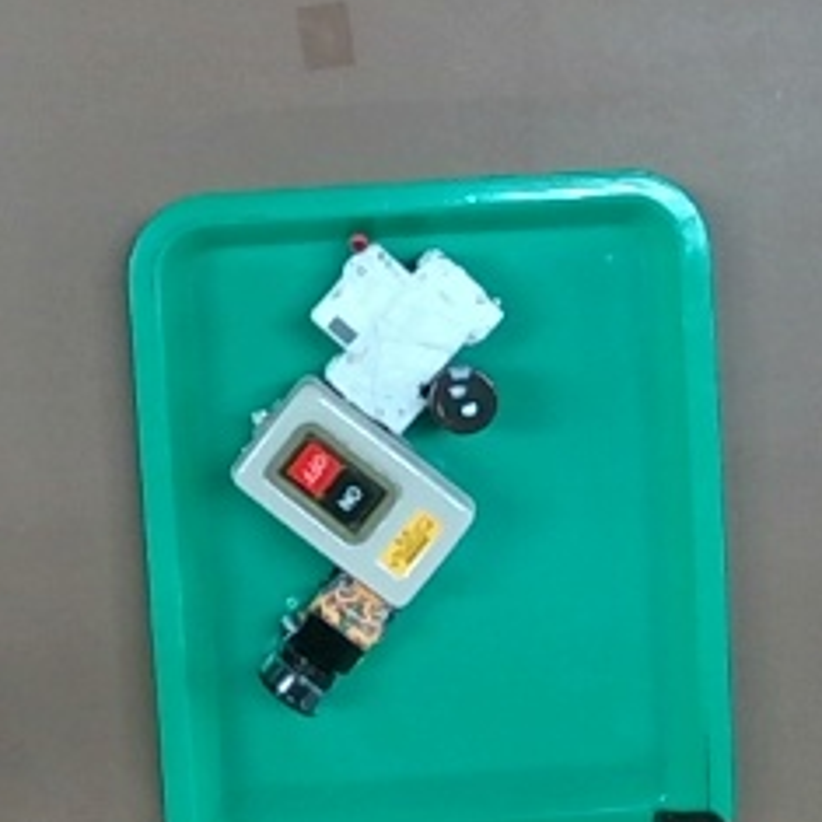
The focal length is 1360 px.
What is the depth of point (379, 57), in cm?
63.4
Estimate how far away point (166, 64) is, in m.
0.63
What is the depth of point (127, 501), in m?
0.64
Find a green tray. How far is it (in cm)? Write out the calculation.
Location: (547, 701)
Endpoints: (150, 557), (719, 522)
Apparent size = √((719 − 150)² + (557 − 522)²) = 570 px
Real size ≈ 26.1 cm
Depth = focal length × real size ÷ apparent size = 1360 × 26.1 ÷ 570 = 62.3 cm
